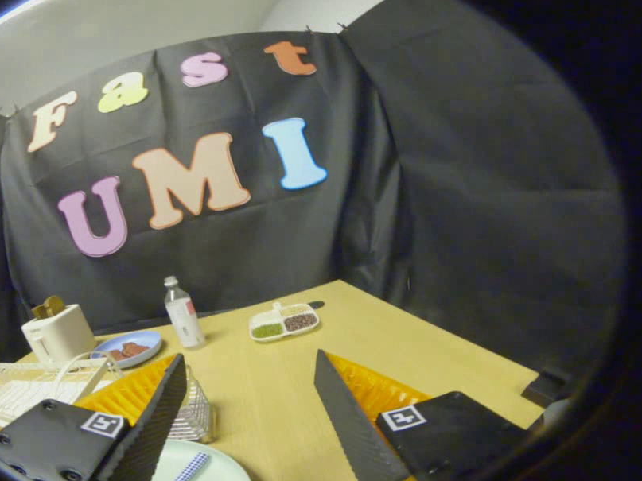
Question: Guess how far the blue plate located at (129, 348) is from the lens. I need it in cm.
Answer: Approximately 46.2 cm.

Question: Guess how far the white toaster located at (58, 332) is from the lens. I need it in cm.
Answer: Approximately 33.8 cm.

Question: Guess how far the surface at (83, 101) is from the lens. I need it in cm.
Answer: Approximately 62.3 cm.

